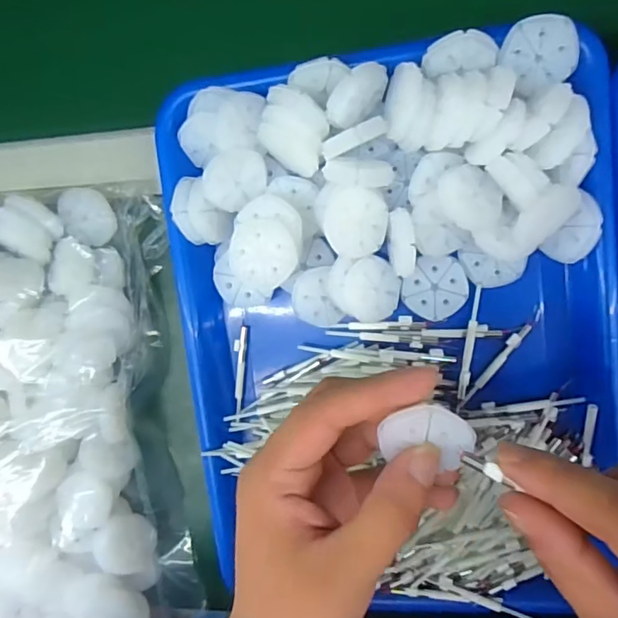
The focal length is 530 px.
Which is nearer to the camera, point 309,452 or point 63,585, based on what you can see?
point 309,452

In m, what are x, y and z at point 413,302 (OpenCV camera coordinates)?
(0.063, -0.004, 0.322)

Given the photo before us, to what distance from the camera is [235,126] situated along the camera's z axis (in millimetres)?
303

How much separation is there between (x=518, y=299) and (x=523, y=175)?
0.078 m

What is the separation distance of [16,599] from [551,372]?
1.268ft

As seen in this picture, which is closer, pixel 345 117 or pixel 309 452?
pixel 309 452

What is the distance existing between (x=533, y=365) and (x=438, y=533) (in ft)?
0.383

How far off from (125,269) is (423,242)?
0.620ft

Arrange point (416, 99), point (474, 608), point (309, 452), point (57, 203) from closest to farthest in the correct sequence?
point (309, 452) → point (416, 99) → point (474, 608) → point (57, 203)

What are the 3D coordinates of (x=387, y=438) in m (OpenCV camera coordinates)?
(0.032, 0.054, 0.219)

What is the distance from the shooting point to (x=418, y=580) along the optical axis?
0.318m

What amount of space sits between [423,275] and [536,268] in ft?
0.212

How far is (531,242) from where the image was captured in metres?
0.281

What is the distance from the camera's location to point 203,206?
315mm

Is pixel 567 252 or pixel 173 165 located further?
pixel 173 165

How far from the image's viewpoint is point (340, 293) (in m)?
0.309

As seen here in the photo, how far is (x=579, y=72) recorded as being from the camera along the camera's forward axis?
10.87 inches

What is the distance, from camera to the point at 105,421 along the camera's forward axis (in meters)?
0.342

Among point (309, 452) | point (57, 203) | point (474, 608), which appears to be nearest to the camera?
point (309, 452)

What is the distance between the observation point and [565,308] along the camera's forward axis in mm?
311

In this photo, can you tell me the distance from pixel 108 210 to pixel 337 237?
0.513 ft

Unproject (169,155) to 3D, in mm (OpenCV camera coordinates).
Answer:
(-83, -91, 323)

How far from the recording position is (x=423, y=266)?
12.49 inches
